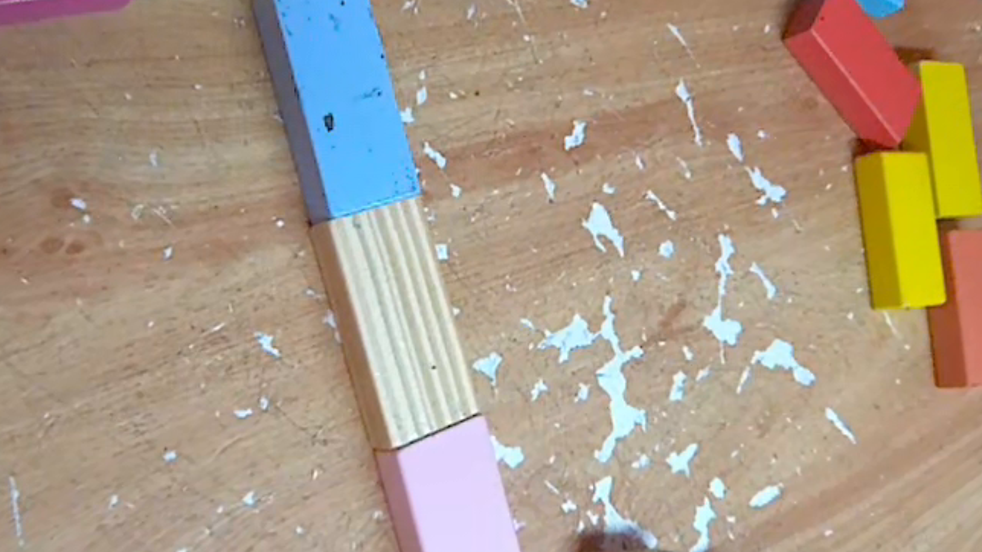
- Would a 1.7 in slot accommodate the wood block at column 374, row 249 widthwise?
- yes
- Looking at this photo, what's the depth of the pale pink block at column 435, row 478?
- 10.9 in
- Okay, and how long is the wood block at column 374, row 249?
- 2.3 in
